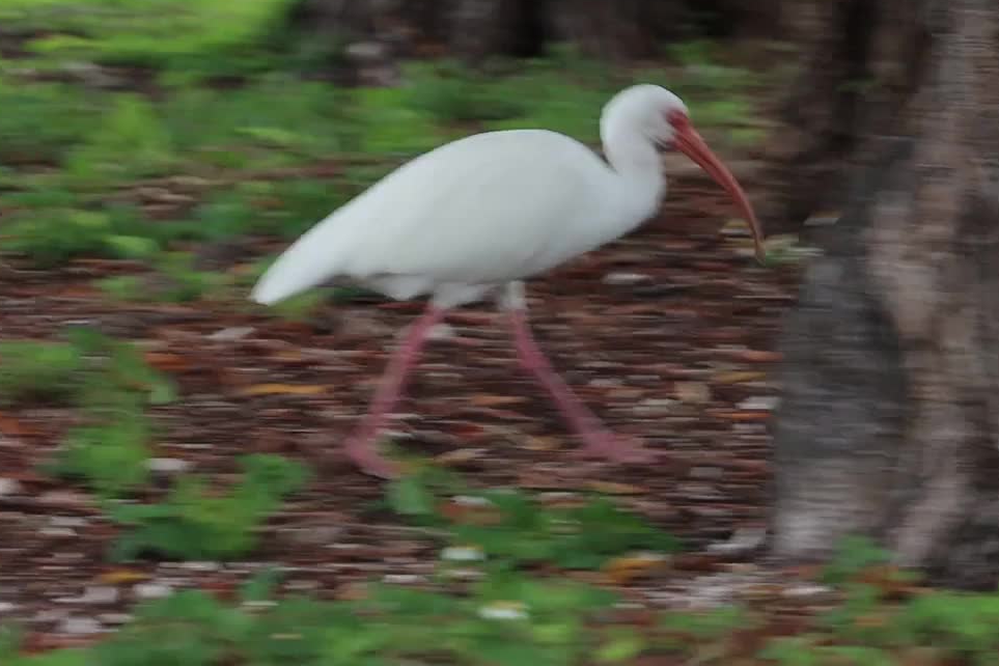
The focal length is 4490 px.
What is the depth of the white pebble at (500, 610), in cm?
912.5
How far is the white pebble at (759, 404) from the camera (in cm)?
1279.7
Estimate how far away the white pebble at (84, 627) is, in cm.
974.2
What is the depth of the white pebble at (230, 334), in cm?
1384.4
